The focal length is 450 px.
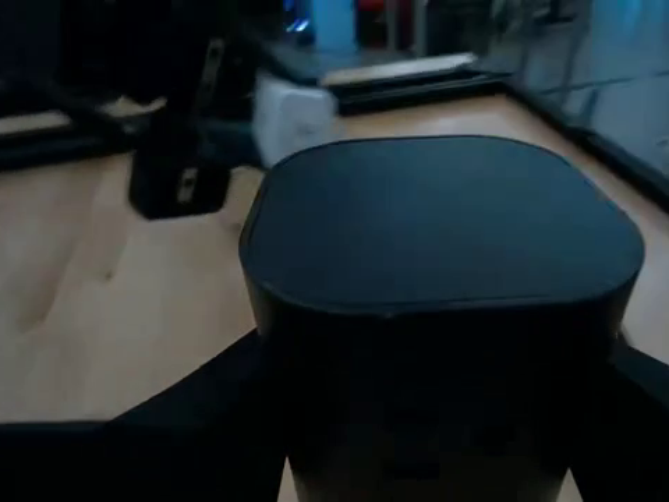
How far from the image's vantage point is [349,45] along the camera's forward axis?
139.95 inches

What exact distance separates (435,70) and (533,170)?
0.636m

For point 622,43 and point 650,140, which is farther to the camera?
point 622,43

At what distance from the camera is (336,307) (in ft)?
0.193

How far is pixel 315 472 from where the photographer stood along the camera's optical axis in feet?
0.272

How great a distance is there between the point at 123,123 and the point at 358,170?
564mm

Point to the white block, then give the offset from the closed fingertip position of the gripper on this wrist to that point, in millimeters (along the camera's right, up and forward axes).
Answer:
(291, 102), offset (-39, 84, 93)

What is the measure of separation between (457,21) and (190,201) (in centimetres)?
310.9

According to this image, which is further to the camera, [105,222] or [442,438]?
[105,222]

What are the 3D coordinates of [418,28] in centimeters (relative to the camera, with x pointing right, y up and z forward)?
(48.0, 125.8, 251.6)

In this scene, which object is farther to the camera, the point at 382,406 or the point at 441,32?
the point at 441,32

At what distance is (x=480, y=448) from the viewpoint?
0.073 meters

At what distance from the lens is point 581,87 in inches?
113.70

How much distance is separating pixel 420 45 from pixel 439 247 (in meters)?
2.815

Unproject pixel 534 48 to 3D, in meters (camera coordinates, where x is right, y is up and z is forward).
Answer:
(1.551, 1.574, 3.359)

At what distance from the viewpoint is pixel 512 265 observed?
0.061 m

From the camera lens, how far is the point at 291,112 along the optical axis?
202 millimetres

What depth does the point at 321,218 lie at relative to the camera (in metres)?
0.073
